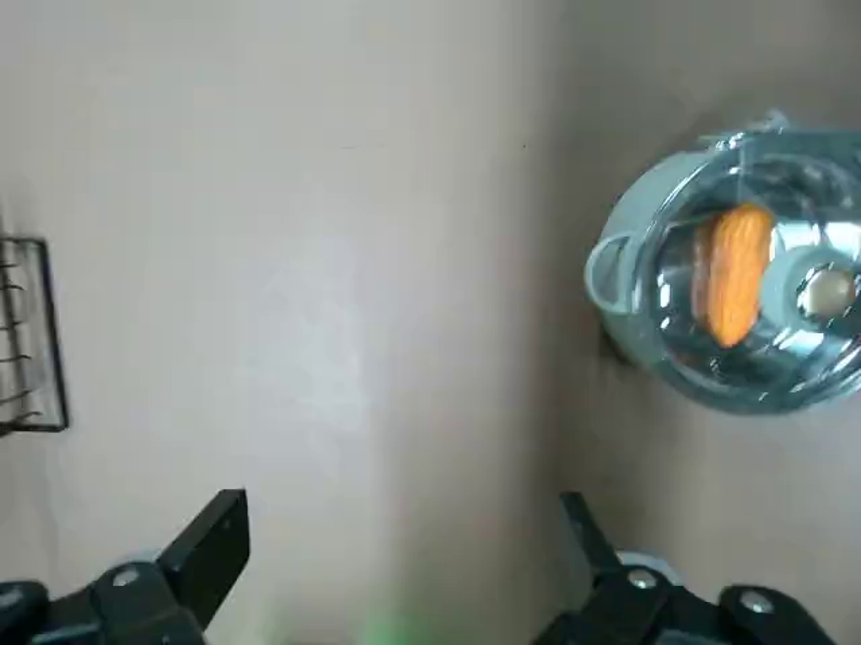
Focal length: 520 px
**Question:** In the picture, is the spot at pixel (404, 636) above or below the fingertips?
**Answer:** Below.

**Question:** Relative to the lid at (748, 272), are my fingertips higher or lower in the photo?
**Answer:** Lower.

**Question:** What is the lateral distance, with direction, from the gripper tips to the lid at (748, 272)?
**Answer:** 28.8 cm right.

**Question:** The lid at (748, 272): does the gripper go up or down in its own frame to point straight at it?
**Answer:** Up.

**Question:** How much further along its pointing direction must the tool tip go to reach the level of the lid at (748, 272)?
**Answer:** 32.8 cm.

